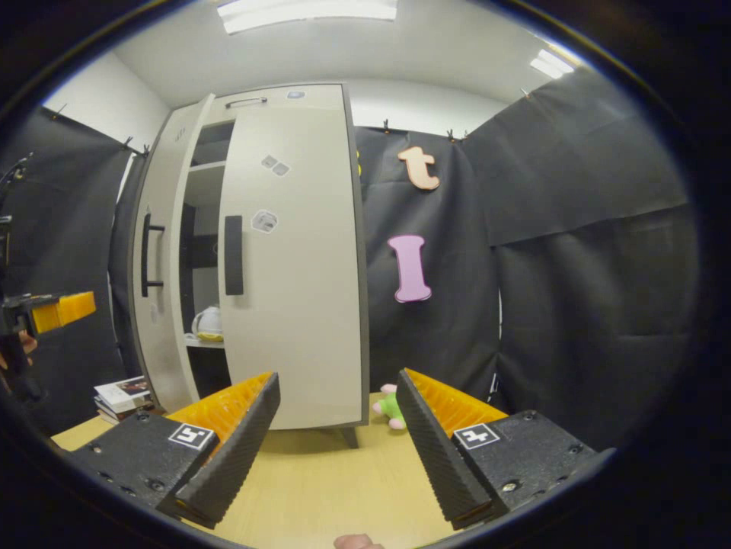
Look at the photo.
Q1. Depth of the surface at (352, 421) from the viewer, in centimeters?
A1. 41.7 cm

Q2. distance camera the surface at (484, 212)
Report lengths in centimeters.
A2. 105.7 cm

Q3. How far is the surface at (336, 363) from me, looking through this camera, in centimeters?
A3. 42.4 cm

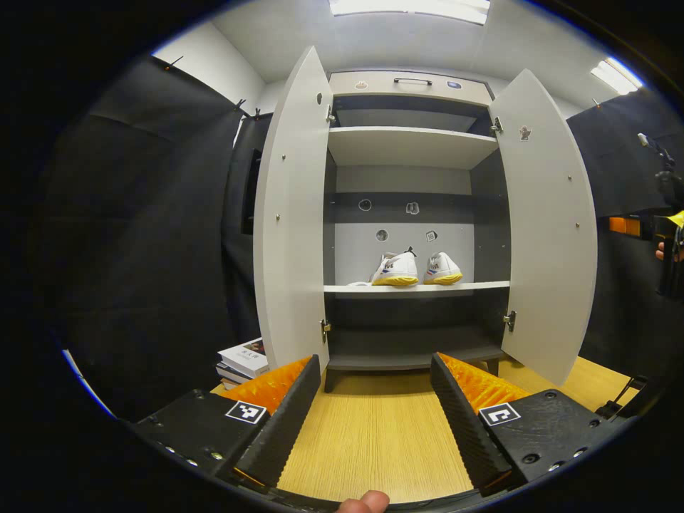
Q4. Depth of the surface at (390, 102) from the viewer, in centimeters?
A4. 54.7 cm

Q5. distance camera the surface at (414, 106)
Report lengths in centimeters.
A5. 54.4 cm

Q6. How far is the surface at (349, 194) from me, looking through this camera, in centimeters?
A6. 75.2 cm

